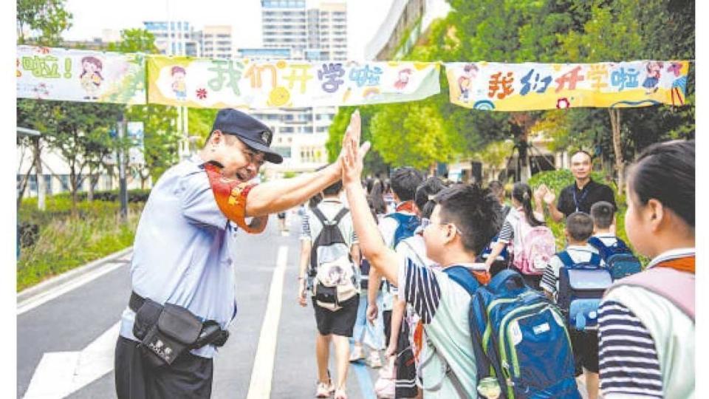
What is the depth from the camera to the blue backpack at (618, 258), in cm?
466.0
